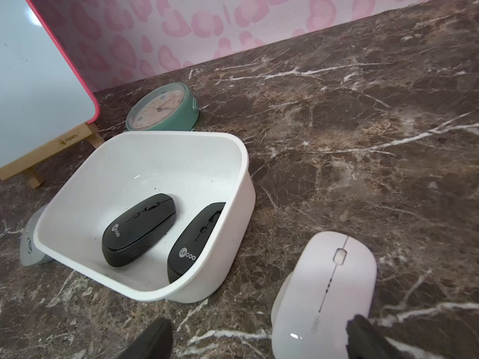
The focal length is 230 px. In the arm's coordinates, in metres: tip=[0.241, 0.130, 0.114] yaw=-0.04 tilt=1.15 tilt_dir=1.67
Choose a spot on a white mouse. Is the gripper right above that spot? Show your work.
White mouse: pixel (326, 292)
Going straight down, the gripper lands at: (292, 353)
Error right in the picture ≈ 0.030 m
Error up in the picture ≈ 0.034 m
Picture right, in the arm's axes = (cos(yaw), sin(yaw)) = (cos(-0.04), sin(-0.04)) = (0.999, -0.040)
Picture up, in the arm's axes = (-sin(yaw), cos(yaw)) = (0.040, 0.999)
Move = error right * picture right + error up * picture up = 0.030 * (0.999, -0.040) + 0.034 * (0.040, 0.999) = (0.031, 0.033) m
Goal = tip + move = (0.241, 0.130) + (0.031, 0.033) = (0.272, 0.163) m
Length of the move = sqrt(0.031^2 + 0.033^2) = 0.045 m
Lined up (within 0.02 m)? 0.045 >= 0.02, so no
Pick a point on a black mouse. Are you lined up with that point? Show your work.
Black mouse: pixel (140, 226)
Going straight down, the gripper lands at: (292, 353)
Error right in the picture ≈ -0.162 m
Error up in the picture ≈ 0.120 m
Picture right, in the arm's axes = (cos(yaw), sin(yaw)) = (cos(-0.04), sin(-0.04)) = (0.999, -0.040)
Picture up, in the arm's axes = (-sin(yaw), cos(yaw)) = (0.040, 0.999)
Move = error right * picture right + error up * picture up = -0.162 * (0.999, -0.040) + 0.120 * (0.040, 0.999) = (-0.157, 0.126) m
Goal = tip + move = (0.241, 0.130) + (-0.157, 0.126) = (0.084, 0.256) m
Length of the move = sqrt((-0.157)^2 + 0.126^2) = 0.201 m
Lined up (within 0.02 m)? 0.201 >= 0.02, so no
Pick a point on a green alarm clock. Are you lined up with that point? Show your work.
Green alarm clock: pixel (167, 111)
Going straight down, the gripper lands at: (292, 353)
Error right in the picture ≈ -0.176 m
Error up in the picture ≈ 0.329 m
Picture right, in the arm's axes = (cos(yaw), sin(yaw)) = (cos(-0.04), sin(-0.04)) = (0.999, -0.040)
Picture up, in the arm's axes = (-sin(yaw), cos(yaw)) = (0.040, 0.999)
Move = error right * picture right + error up * picture up = -0.176 * (0.999, -0.040) + 0.329 * (0.040, 0.999) = (-0.163, 0.336) m
Goal = tip + move = (0.241, 0.130) + (-0.163, 0.336) = (0.078, 0.466) m
Length of the move = sqrt((-0.163)^2 + 0.336^2) = 0.373 m
Lined up (within 0.02 m)? 0.373 >= 0.02, so no
